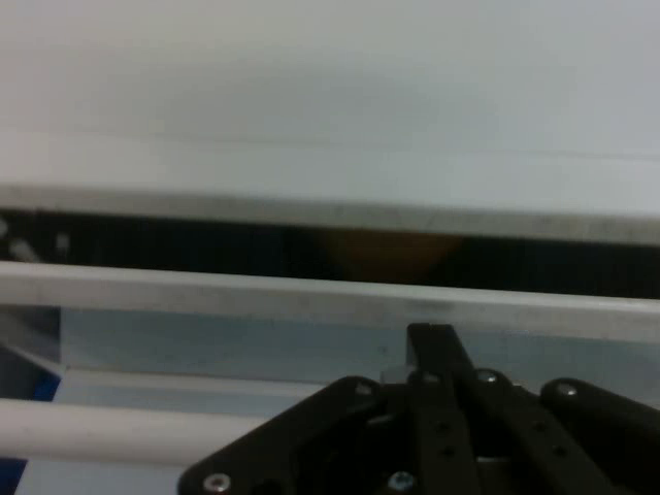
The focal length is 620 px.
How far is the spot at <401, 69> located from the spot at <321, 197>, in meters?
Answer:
The distance is about 0.055 m.
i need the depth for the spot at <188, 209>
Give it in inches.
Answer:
Maybe 7.7 in.
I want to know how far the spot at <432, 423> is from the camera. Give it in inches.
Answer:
I'd say 4.5 in.
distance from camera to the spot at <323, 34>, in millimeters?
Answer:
About 216 mm from the camera.
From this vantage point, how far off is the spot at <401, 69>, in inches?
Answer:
Estimated at 8.3 in.
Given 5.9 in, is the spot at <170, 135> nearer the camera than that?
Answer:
no
